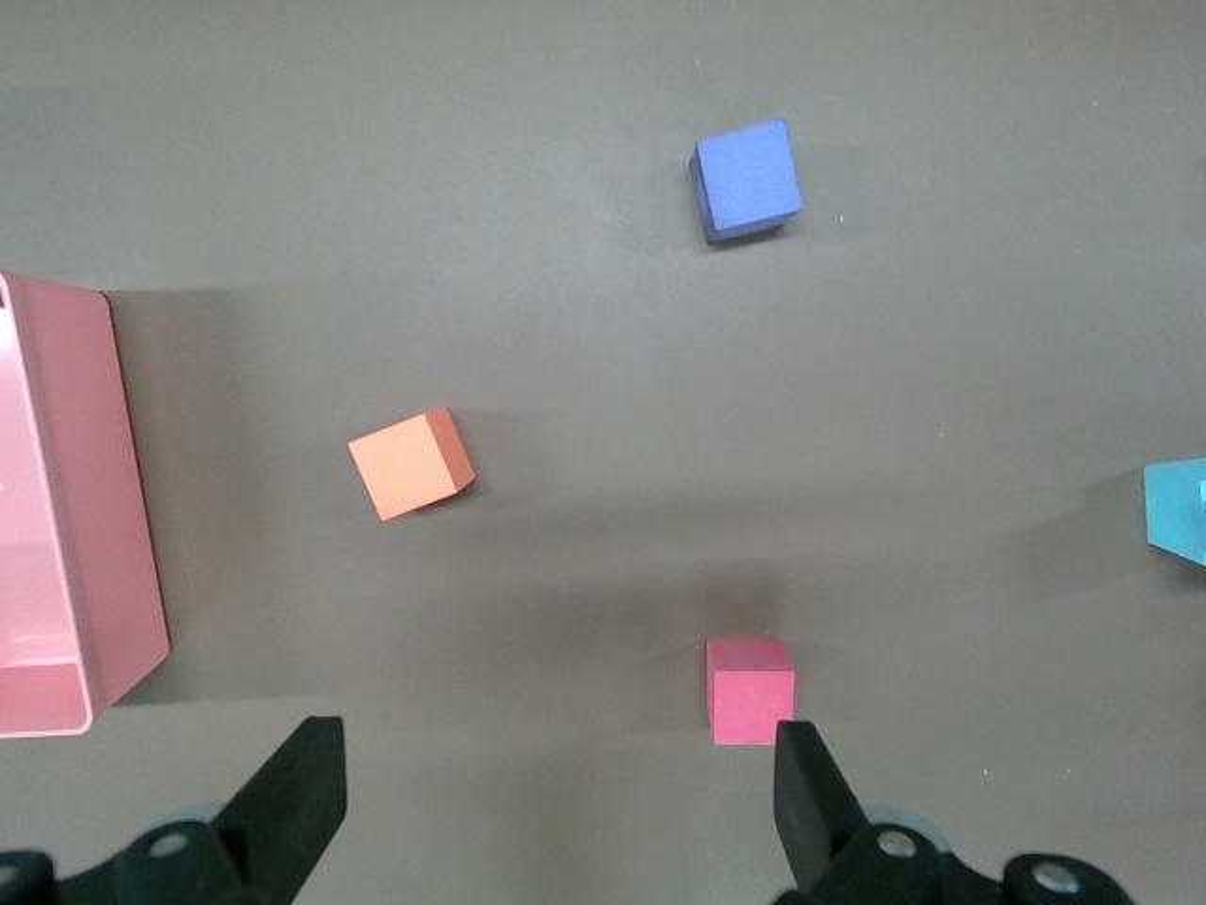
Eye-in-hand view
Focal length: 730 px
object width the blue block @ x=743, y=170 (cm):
6.4
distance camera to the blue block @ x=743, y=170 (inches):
18.6
